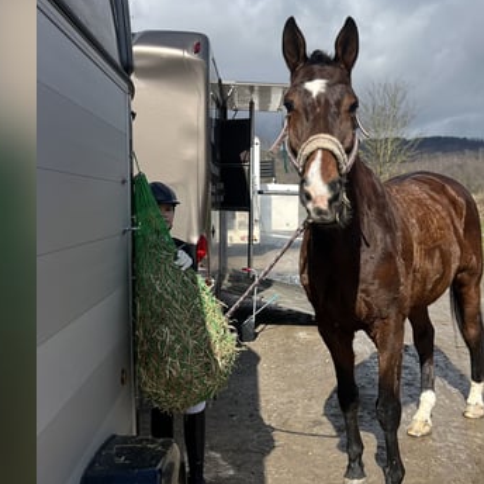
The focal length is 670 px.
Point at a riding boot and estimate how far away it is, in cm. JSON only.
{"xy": [196, 462], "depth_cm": 277.8}
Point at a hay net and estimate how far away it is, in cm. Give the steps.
Location: (173, 318)
Edge pixels: (139, 172), (193, 403)
Apparent size = sqrt((193 - 139)^2 + (403 - 172)^2) = 237 px
True size: about 86.4 cm
Distance = focal length * true size / apparent size = 670 * 86.4 / 237 = 244.3 cm
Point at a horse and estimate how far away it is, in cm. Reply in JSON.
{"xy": [379, 258], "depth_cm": 290.7}
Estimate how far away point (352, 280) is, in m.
2.870
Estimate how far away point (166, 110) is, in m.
4.087
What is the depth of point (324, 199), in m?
2.385
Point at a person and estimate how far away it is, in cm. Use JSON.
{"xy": [196, 410], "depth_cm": 265.3}
